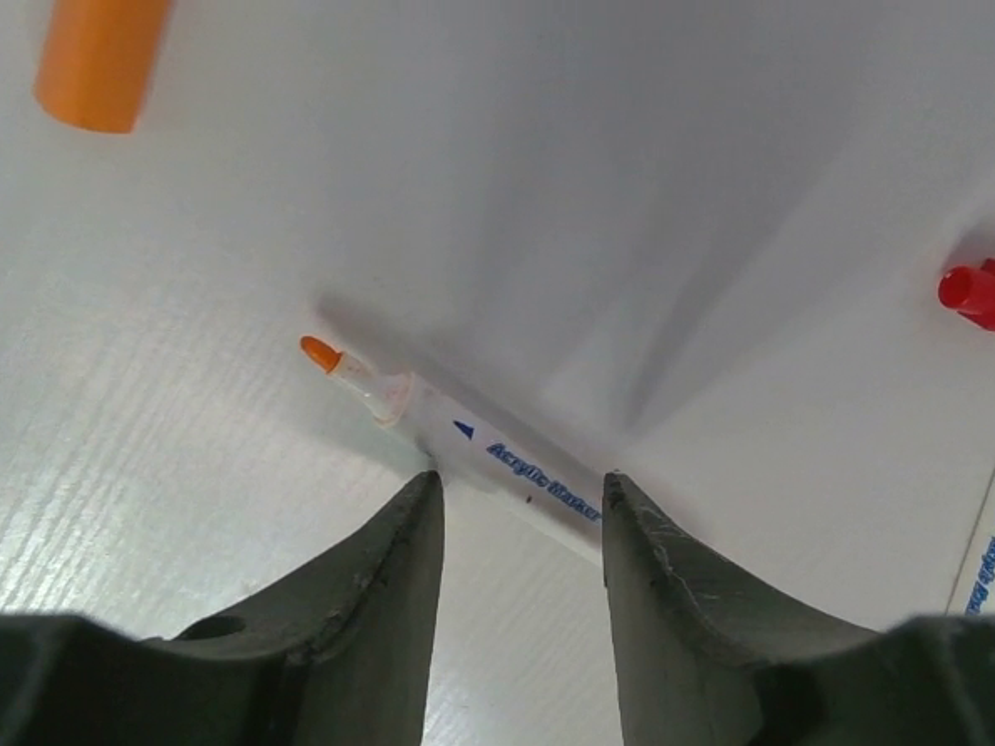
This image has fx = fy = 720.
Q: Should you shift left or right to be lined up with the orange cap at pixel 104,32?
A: left
